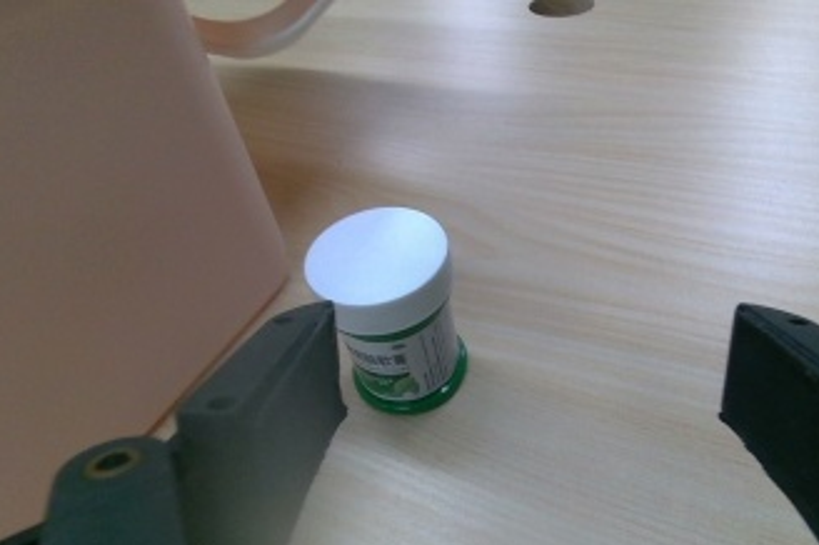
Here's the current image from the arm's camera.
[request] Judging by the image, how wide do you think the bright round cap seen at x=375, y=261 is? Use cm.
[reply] It measures about 3.7 cm.
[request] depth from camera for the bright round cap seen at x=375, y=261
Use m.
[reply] Approximately 0.147 m.
